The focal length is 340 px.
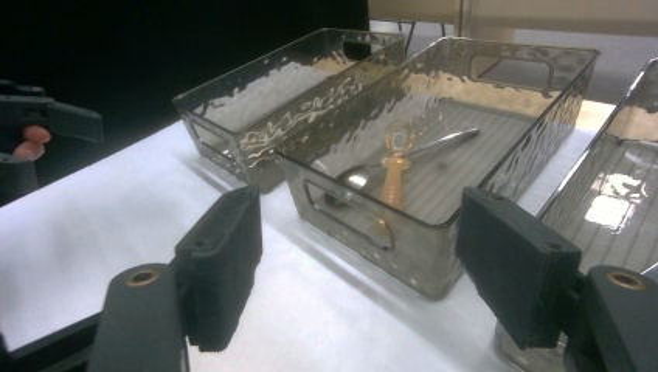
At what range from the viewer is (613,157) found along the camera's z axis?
294mm

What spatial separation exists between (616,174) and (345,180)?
0.756ft

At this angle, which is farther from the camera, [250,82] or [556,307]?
[250,82]

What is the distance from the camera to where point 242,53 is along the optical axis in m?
1.01

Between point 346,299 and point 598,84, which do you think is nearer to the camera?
point 346,299

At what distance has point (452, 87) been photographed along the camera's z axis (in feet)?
1.36

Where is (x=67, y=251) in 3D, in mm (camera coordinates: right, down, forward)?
(-264, 67, 339)

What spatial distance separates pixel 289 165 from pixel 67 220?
29.8 centimetres

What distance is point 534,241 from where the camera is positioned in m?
0.07

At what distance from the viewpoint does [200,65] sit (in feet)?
3.06

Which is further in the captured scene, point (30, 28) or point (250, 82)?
point (30, 28)

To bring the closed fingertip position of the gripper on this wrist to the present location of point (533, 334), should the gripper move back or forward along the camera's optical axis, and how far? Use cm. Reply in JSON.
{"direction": "back", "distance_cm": 4.2}

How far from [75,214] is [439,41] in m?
0.46

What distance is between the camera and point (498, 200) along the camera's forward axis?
0.09 m

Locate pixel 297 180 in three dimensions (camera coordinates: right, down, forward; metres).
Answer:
(-0.025, -0.005, 0.269)

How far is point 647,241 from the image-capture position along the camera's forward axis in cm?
23.1

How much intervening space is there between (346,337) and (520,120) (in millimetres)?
296

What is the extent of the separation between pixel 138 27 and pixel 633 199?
3.049ft

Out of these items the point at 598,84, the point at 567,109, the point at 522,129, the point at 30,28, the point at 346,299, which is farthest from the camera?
the point at 598,84

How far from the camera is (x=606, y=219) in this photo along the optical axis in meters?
0.25

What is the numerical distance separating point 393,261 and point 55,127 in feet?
0.94

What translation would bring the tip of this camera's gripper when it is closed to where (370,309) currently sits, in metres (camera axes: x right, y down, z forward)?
(0.020, 0.078, 0.120)

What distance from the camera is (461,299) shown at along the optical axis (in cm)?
22.5

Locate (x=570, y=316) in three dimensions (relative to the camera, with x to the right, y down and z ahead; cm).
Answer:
(4.8, 2.6, 6.6)

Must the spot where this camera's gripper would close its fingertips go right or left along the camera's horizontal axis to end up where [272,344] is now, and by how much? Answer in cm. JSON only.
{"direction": "left", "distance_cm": 4.7}

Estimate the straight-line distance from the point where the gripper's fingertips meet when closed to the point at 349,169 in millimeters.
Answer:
221

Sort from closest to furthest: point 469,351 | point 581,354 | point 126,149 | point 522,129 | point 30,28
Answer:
point 581,354 → point 469,351 → point 522,129 → point 126,149 → point 30,28
